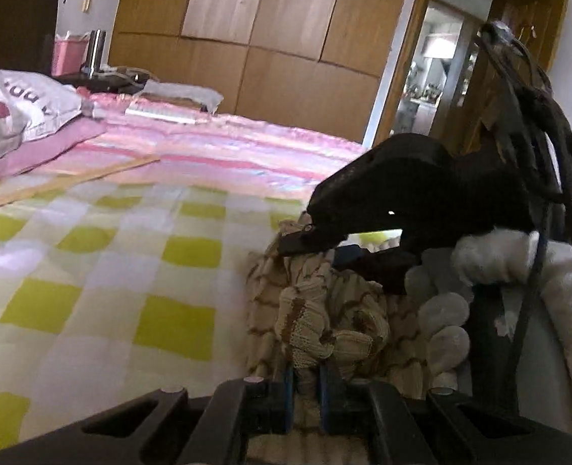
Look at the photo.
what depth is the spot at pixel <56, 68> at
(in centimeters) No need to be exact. 113cm
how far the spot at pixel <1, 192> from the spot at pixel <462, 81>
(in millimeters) 4361mm
